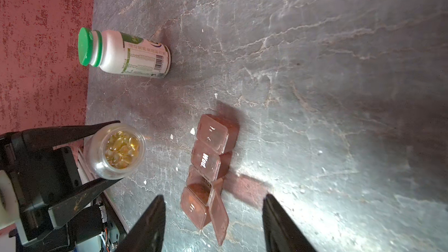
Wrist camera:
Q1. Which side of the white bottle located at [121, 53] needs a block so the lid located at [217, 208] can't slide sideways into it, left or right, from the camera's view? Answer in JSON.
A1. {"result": "right"}

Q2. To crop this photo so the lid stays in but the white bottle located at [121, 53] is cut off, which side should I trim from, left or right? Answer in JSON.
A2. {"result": "left"}

